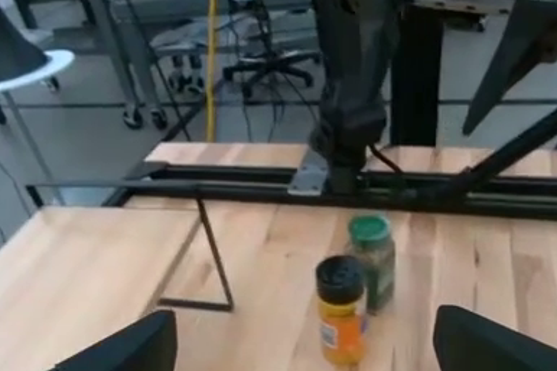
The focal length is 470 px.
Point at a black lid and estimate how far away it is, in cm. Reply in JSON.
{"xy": [341, 272], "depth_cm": 42.4}
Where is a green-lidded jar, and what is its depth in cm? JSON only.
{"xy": [370, 227], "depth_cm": 47.4}
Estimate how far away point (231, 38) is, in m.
2.331
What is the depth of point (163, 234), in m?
0.449
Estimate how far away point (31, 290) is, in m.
0.414
